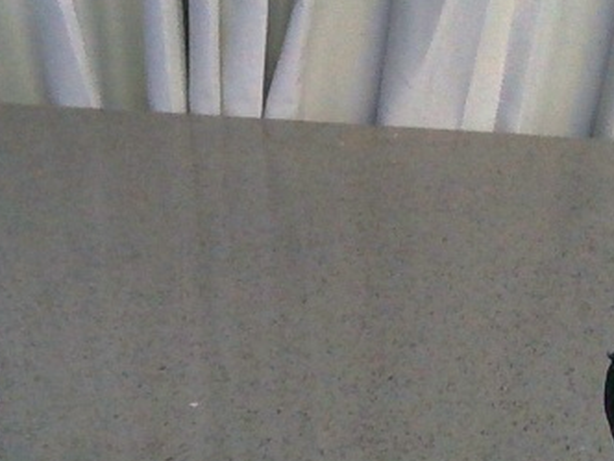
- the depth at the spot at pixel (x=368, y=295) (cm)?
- 47.0 cm.
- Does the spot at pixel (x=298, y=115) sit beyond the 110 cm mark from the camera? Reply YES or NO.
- NO.
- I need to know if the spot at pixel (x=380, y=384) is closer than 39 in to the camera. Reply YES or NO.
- YES.
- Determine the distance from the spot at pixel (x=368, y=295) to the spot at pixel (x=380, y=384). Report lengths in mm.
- 77 mm.
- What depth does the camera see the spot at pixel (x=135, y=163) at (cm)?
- 60.8 cm.
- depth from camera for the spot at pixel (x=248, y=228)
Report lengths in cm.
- 53.0 cm.
